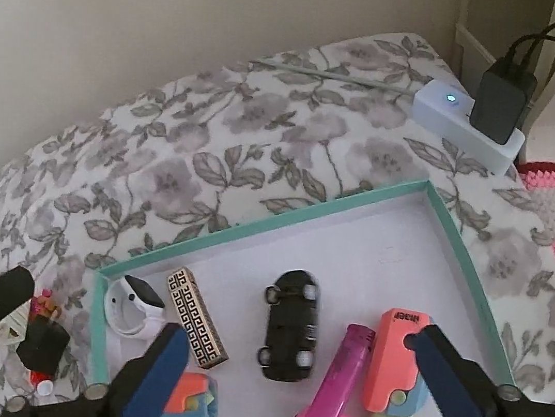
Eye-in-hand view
The estimated length of the black toy car at 286,357 is 74 mm.
The real-world width of the black toy car at 286,357 is close to 32 mm.
Of the white power strip at 441,107 and the black toy car at 286,357, the camera is farther from the white power strip.
